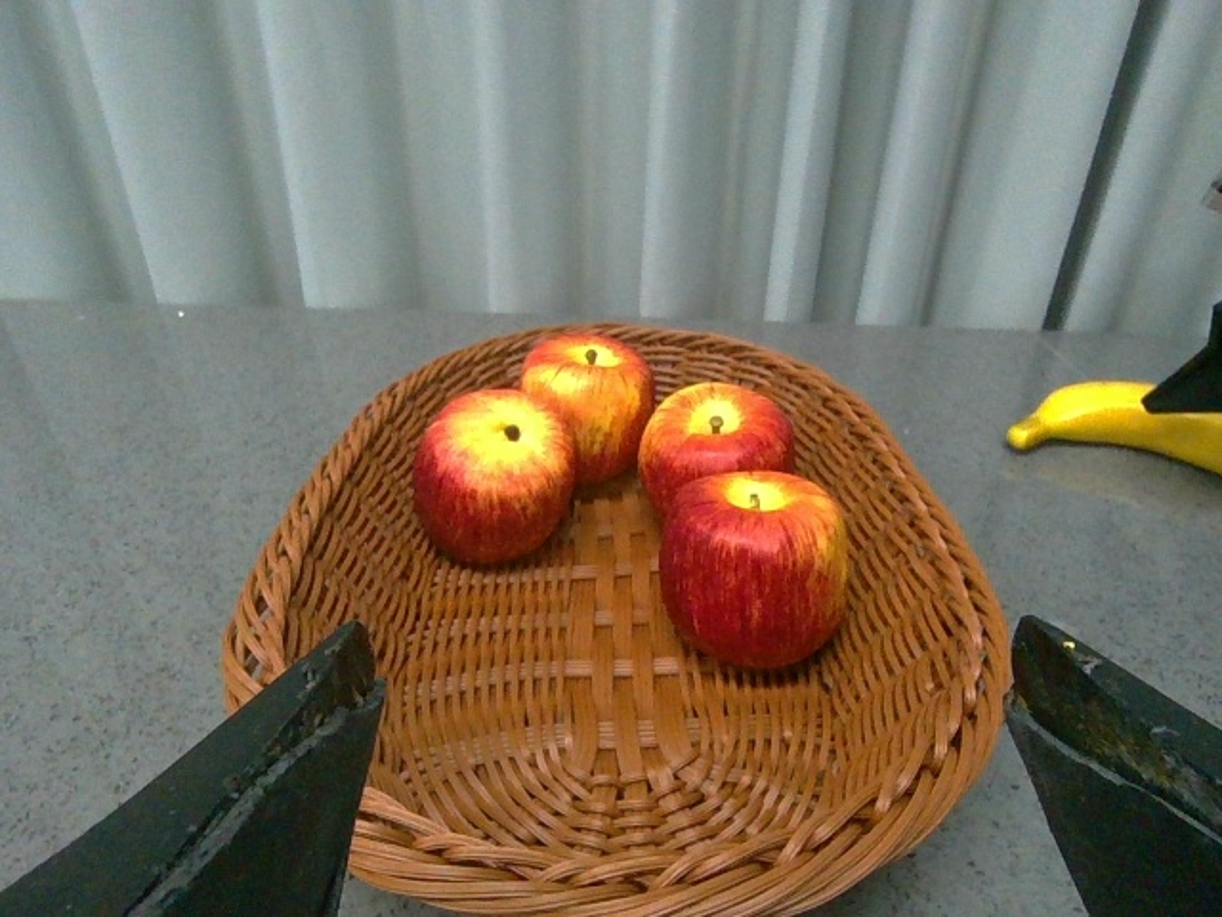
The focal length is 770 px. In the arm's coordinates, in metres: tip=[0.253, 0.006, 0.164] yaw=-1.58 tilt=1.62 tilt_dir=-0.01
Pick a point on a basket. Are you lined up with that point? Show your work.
Basket: at (478, 763)
Going straight down, the gripper lands: below the picture
Gap right in the picture ≈ -0.049 m
Gap up in the picture ≈ 0.094 m
Picture right, in the arm's axes = (cos(yaw), sin(yaw)) = (cos(-1.58), sin(-1.58)) = (-0.009, -1.000)
Picture up, in the arm's axes = (-sin(yaw), cos(yaw)) = (1.000, -0.009)
Move = gap right × picture right + gap up × picture up = -0.049 × (-0.009, -1.000) + 0.094 × (1.000, -0.009) = (0.094, 0.048) m
New position = tip + move = (0.253, 0.006) + (0.094, 0.048) = (0.347, 0.054) m
Length of the move = √(0.094² + 0.048²) = 0.106 m
Lined up (within 0.02 m)? 0.106 ≥ 0.02, so no
